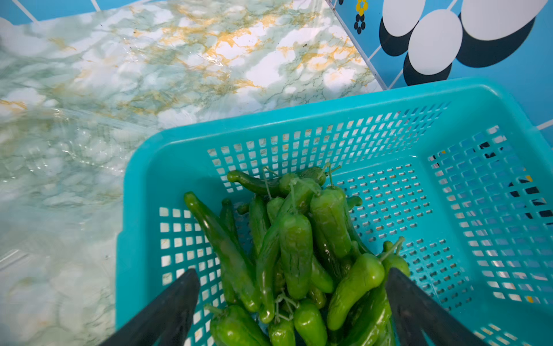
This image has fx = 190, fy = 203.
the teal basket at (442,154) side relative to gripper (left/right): right
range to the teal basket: 25.4 centimeters
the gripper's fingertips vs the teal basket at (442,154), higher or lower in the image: lower
